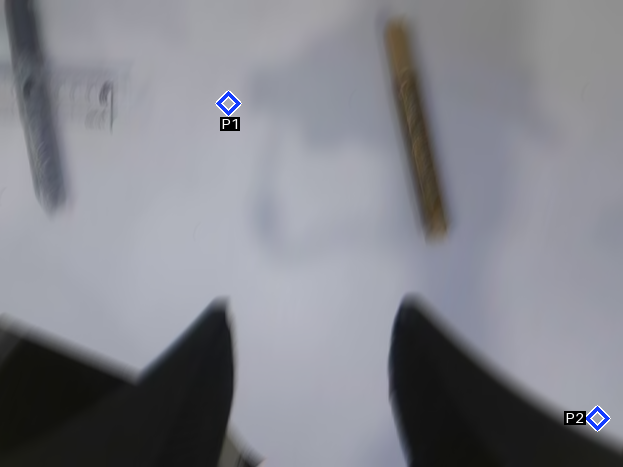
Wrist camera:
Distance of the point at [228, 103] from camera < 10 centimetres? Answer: no
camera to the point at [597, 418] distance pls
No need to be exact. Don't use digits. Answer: thirty-one centimetres
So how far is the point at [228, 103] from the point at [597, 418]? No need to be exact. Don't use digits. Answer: thirty-one centimetres
